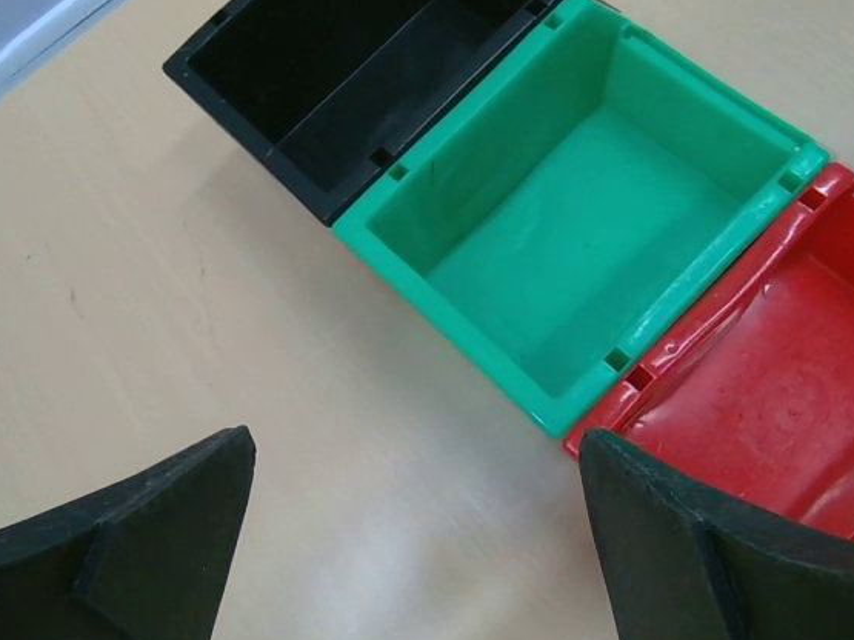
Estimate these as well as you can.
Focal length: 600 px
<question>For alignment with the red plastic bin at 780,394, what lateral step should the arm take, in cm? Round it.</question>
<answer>Right: 16 cm</answer>
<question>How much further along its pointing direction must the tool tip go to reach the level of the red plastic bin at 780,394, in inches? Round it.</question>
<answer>Around 3 in</answer>
